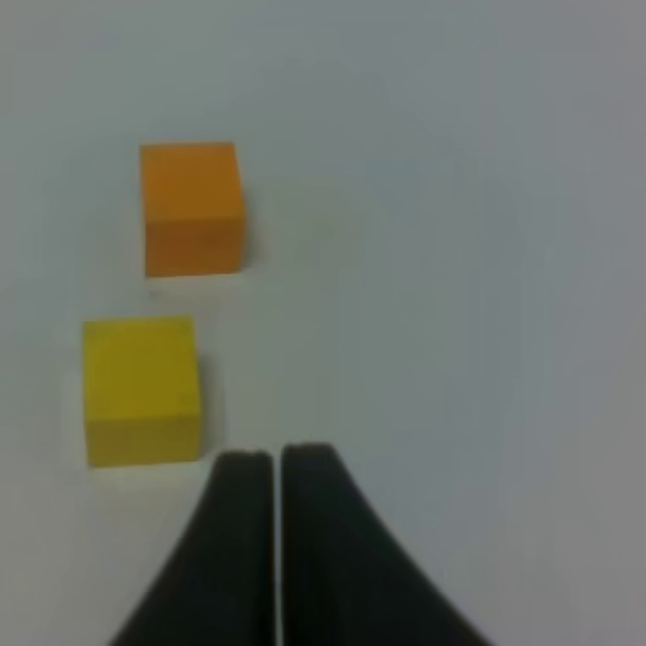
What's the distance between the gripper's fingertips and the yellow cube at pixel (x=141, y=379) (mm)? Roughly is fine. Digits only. 243
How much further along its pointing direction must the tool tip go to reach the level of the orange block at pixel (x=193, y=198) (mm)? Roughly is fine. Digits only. 288
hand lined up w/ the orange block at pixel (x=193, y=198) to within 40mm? nope
